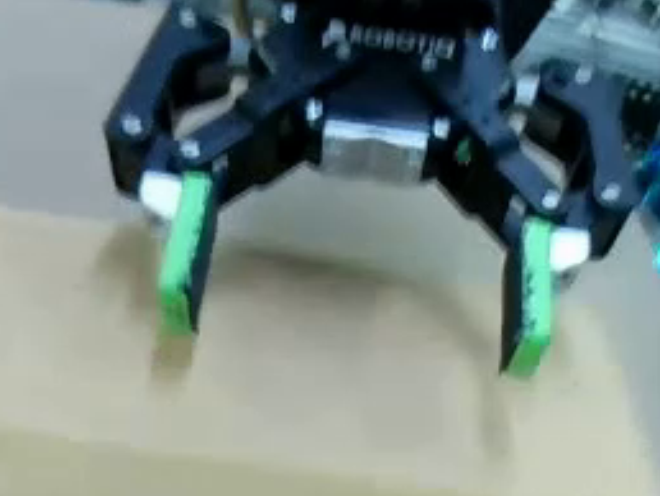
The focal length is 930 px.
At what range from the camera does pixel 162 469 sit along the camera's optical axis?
8.44 inches

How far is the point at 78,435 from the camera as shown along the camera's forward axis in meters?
0.22

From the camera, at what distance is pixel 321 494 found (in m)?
0.22

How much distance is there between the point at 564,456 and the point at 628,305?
301mm

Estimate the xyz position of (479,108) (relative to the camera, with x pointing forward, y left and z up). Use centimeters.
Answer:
(26.4, -4.3, 4.1)

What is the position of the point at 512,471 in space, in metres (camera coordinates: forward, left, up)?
(0.240, -0.049, -0.059)

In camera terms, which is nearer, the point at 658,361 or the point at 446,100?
the point at 446,100

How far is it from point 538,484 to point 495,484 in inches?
0.52

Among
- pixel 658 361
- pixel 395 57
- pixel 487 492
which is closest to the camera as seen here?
pixel 487 492

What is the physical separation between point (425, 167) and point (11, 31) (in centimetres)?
52.7

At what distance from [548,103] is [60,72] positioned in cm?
45.2

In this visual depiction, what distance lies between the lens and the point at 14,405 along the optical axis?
223 mm

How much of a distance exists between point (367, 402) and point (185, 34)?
0.12 metres

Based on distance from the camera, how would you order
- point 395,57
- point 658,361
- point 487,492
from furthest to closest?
point 658,361
point 395,57
point 487,492

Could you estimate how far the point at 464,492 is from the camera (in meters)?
0.23

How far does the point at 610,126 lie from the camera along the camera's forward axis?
0.27 m

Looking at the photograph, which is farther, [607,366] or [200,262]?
[607,366]

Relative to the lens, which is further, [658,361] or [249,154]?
[658,361]

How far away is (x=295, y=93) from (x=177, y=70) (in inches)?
1.47

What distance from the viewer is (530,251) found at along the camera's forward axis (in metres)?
0.24

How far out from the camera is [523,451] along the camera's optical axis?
9.73 inches

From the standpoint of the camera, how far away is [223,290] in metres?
0.28

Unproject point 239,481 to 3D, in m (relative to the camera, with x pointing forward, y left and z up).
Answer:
(0.216, 0.022, -0.056)
